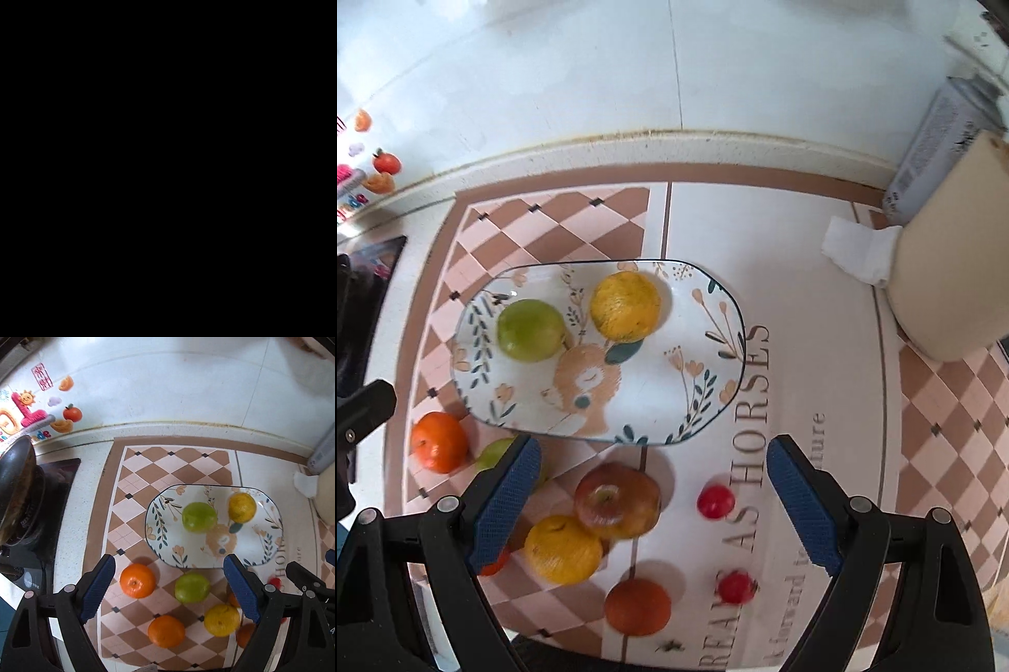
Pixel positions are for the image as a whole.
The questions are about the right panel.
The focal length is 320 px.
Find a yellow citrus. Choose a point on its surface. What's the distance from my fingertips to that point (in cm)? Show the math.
Where the fingertips would meet: pixel (655, 438), depth ≈ 12.9 cm
Yellow citrus: pixel (626, 307), depth ≈ 23.2 cm
Ahead = object depth - fingertip depth = 23.2 - 12.9 = 10.3 cm
Right of the fingertips ≈ -2.1 cm
Down from the fingertips ≈ -6.9 cm
Straight-line distance = sqrt(ahead^2 + right^2 + down^2) = sqrt(10.3^2 + (-2.1)^2 + (-6.9)^2) = 12.6 cm
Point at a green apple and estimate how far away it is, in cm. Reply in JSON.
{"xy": [531, 331], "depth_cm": 25.0}
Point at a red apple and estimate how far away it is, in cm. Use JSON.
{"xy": [617, 499], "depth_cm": 20.0}
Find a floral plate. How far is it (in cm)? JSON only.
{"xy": [707, 363], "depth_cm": 26.3}
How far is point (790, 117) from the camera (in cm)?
25.6
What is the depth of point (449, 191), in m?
0.37
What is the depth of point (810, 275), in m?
0.28
